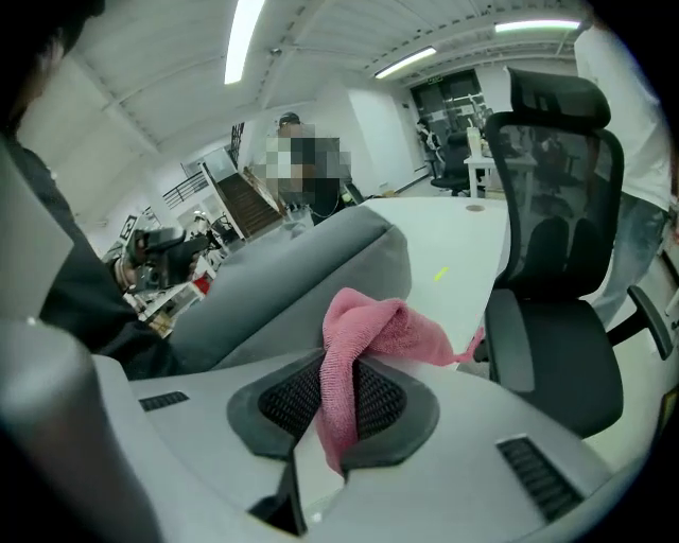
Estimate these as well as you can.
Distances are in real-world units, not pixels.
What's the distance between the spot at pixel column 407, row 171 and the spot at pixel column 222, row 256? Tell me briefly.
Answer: Around 475 cm, point to point.
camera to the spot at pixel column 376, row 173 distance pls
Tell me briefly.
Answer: 294 cm, roughly.
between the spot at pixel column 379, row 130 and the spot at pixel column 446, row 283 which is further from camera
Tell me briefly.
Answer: It's the spot at pixel column 379, row 130.
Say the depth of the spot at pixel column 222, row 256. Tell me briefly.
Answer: I'd estimate 297 cm.
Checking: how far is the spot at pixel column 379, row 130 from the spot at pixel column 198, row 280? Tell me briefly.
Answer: That's roughly 443 cm.
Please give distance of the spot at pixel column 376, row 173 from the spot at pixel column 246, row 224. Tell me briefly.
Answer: Around 408 cm.
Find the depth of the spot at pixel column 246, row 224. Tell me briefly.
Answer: I'd say 465 cm.
